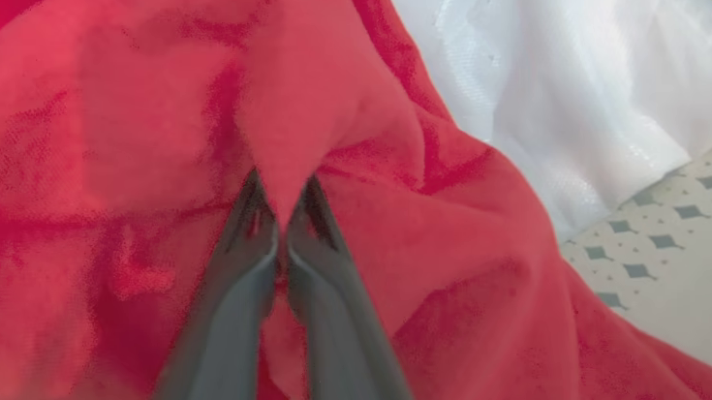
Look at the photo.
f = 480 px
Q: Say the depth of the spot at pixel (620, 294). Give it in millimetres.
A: 162
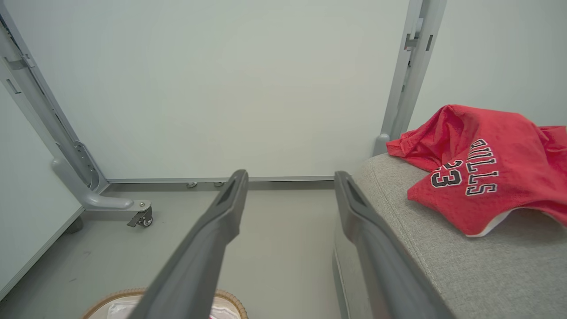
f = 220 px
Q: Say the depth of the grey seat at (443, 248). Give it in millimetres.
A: 229
